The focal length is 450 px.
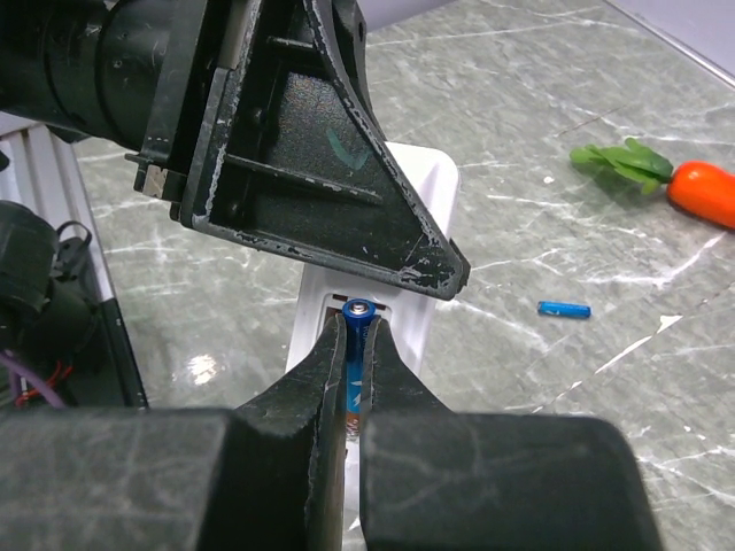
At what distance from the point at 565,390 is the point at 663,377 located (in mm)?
82

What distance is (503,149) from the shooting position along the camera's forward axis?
19.43 inches

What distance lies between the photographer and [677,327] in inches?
15.15

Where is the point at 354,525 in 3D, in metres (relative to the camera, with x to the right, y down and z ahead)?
(-0.003, 0.040, 0.071)

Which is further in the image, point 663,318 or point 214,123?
point 663,318

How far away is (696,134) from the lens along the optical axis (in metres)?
0.496

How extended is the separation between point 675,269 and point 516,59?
327mm

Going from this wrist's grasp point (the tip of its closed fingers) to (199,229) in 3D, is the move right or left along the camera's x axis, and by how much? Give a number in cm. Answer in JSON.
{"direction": "left", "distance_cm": 4.8}

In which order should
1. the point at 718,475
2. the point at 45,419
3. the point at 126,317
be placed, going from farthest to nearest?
the point at 126,317
the point at 718,475
the point at 45,419

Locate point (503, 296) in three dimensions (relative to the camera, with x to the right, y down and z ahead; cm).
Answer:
(11.4, 2.1, 40.5)

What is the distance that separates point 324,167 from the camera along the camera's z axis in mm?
143

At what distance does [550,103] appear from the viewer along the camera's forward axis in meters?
0.528

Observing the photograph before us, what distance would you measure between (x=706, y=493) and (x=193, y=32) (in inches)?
16.42

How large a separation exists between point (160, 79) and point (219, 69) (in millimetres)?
19

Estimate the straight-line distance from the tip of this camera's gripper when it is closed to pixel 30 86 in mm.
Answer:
149

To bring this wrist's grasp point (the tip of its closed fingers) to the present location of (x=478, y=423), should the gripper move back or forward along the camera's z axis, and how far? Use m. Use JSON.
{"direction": "back", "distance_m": 0.116}

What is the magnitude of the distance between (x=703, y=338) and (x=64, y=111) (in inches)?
18.20

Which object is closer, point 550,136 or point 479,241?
point 479,241

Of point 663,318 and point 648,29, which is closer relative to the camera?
point 663,318

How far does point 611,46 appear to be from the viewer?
579 mm

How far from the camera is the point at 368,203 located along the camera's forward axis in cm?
14.2

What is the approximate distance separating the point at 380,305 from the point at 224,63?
0.091 m

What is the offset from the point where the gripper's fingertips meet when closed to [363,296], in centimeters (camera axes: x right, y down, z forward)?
(0.1, -1.0, 0.4)

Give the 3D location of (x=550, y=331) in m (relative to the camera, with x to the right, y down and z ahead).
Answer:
(0.150, 0.050, 0.388)

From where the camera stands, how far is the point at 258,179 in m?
0.145

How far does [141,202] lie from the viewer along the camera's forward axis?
0.475 meters

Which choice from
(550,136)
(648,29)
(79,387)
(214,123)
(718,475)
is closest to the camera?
(214,123)
